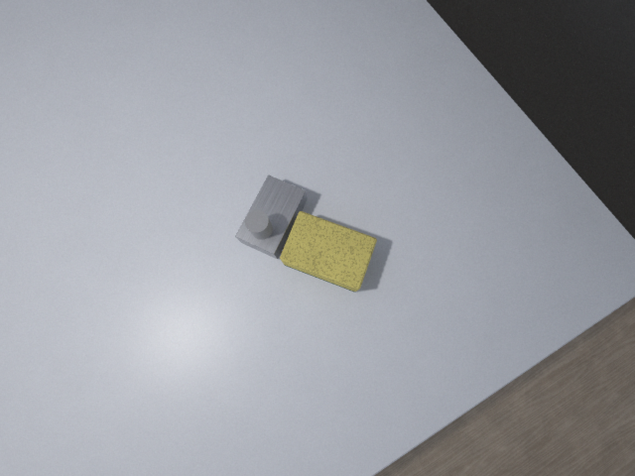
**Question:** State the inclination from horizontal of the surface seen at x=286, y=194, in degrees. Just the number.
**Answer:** 0

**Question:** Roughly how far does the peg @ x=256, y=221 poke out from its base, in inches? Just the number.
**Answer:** 1.2

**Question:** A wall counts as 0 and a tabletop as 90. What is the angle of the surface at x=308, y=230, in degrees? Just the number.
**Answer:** 90

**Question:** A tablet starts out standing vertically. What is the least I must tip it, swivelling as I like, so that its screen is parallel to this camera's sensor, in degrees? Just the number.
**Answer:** 75

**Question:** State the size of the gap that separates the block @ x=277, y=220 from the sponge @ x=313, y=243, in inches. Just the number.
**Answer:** 0.2

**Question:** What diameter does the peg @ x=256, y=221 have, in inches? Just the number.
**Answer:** 1.0

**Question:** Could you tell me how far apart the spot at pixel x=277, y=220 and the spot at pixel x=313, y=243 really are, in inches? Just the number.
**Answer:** 2.1

